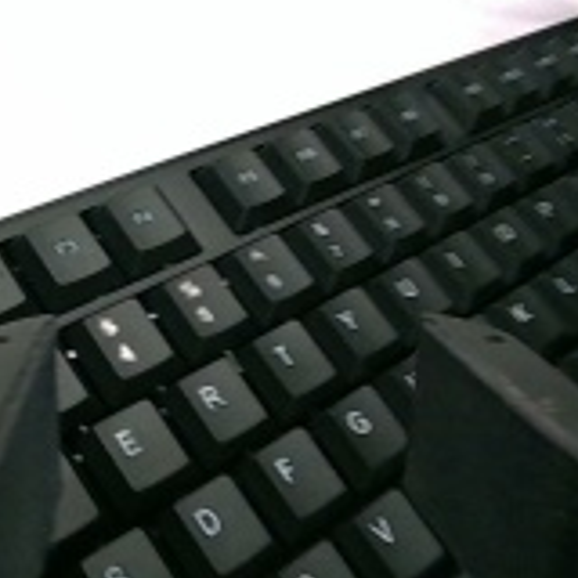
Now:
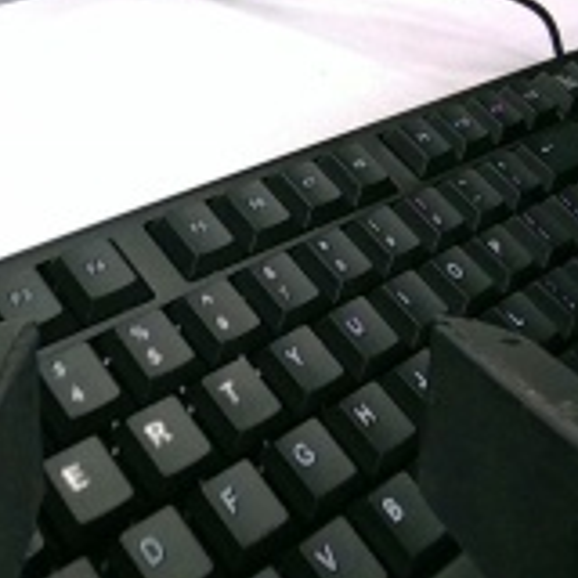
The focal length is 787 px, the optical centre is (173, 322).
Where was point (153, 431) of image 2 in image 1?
[206, 395]
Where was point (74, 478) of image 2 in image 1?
[126, 444]
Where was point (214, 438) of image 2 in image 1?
[268, 404]
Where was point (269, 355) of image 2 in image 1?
[321, 317]
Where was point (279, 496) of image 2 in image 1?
[334, 466]
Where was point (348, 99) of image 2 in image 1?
[388, 43]
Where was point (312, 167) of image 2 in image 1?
[362, 117]
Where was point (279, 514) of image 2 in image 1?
[335, 485]
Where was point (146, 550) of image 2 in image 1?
[202, 521]
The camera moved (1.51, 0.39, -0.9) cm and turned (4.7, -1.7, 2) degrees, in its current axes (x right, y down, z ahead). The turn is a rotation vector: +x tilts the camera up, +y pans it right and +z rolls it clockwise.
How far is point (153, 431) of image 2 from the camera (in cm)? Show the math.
Same point in image 1: (206, 395)
Lens distortion: small
Corrected for the turn = (206, 395) rotated by (-4.7, 1.7, -2) degrees = (234, 459)
Shift in x = 234 - 153 = 81 px
Pixels from centre = 234 - 173 = 61 px
Depth = (focal length * move right - pixels from centre * move ahead) / shift = (787 * 1.51 - 61 * (-0.9)) / 81 = (1188.37 - (-54.9)) / 81 = 1243.27 / 81 = 15.3 cm
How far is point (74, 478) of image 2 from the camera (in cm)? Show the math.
Same point in image 1: (126, 444)
Lens distortion: small
Corrected for the turn = (126, 444) rotated by (-4.7, 1.7, -2) degrees = (154, 512)
Shift in x = 154 - 74 = 80 px
Pixels from centre = 154 - 173 = -19 px
Depth = (focal length * move right - pixels from centre * move ahead) / shift = (787 * 1.51 - (-19) * (-0.9)) / 80 = (1188.37 - 17.1) / 80 = 1171.27 / 80 = 14.6 cm
